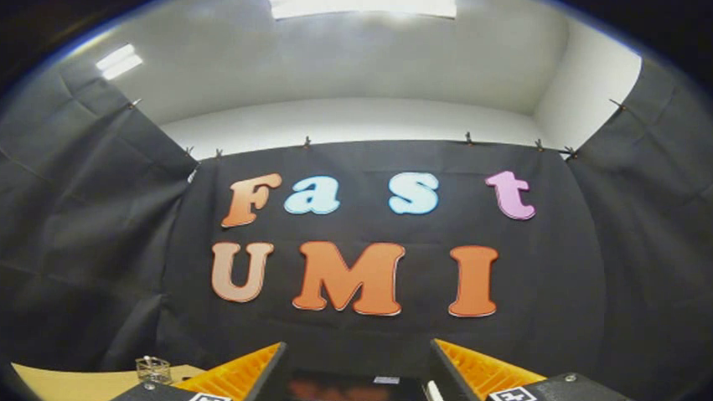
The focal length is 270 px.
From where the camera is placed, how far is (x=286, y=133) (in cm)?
186.2

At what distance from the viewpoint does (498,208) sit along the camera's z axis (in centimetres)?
83.9

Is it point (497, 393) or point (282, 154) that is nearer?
point (497, 393)

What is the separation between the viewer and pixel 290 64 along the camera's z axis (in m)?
1.743

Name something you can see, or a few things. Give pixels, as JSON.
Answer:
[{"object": "small clear container", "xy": [152, 367]}]

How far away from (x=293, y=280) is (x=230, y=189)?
1.819 feet

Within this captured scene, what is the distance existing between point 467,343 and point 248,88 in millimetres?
2344

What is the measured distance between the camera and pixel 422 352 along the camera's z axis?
0.630 m

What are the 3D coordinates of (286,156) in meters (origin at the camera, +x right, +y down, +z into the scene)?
(-0.291, -0.223, 1.112)

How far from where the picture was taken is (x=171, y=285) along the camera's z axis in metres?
0.848

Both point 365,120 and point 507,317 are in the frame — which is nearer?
point 507,317

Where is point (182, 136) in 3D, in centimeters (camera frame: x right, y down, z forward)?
(-152.4, -72.9, 197.5)

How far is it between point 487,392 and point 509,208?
909mm

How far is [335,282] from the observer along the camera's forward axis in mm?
774

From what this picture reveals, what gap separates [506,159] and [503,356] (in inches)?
32.63

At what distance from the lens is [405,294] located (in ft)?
2.385

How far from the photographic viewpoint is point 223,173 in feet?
3.702

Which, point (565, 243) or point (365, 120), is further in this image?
point (365, 120)
